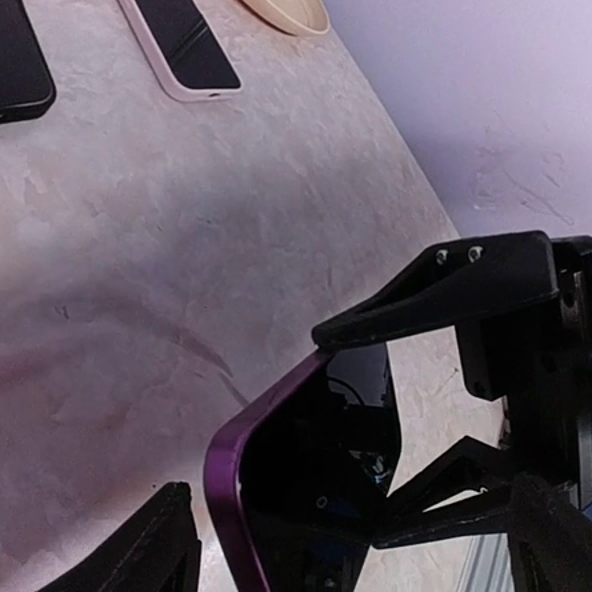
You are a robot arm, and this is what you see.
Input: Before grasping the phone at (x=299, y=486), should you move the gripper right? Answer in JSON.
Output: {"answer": false}
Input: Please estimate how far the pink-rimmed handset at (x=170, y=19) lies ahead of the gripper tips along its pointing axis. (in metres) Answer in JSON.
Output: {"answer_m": 0.275}
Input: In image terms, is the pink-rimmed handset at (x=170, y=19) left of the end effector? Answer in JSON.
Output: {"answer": true}
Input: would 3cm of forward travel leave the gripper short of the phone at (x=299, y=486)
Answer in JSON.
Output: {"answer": false}
